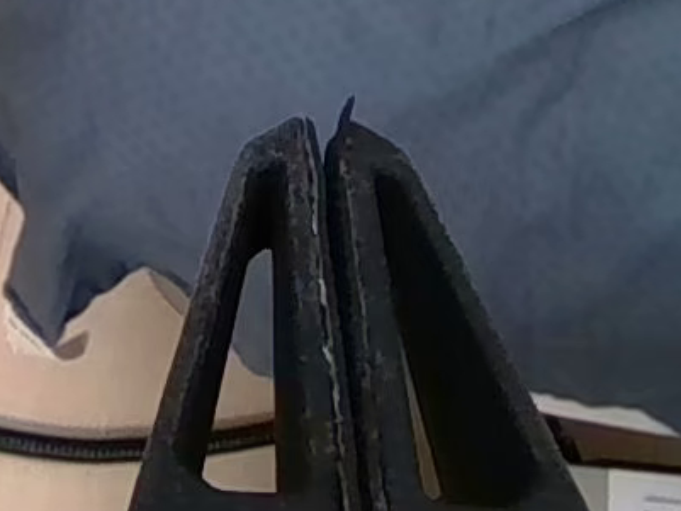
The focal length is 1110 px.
the spot at 67,411 vs the spot at 274,44, which is further away
the spot at 67,411
What's the depth of the spot at 146,342 in this frame?
roughly 110.9 cm
Tell me which of the spot at 82,384 and the spot at 529,36 sits nearer to the lens.
the spot at 529,36
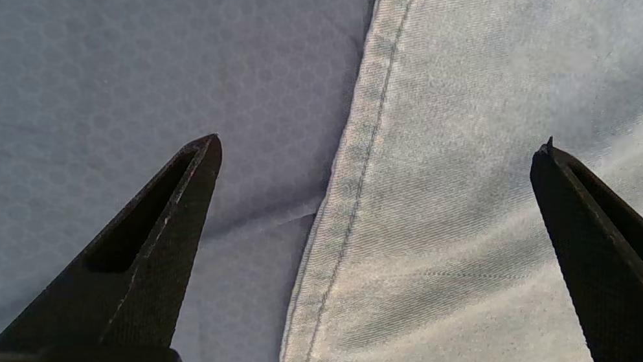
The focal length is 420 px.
the spot at 421,150 vs the spot at 170,313, which is further away
the spot at 421,150
What's the depth of the spot at 463,176 in this frame?
roughly 21.5 cm
Tell me which of the spot at 56,23 and the spot at 210,258 sits nearer to the lens.
the spot at 56,23
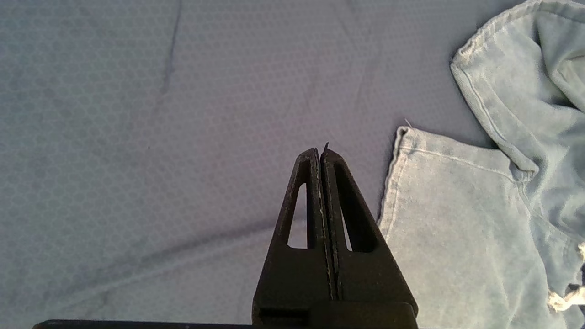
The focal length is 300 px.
the spot at 50,92 vs the spot at 398,171, which is further away
the spot at 398,171
What's the depth of the spot at 387,39 in this frame?
roughly 30.8 cm
Tell me which of the spot at 51,61 and the spot at 352,25 sits nearer to the lens.
the spot at 51,61
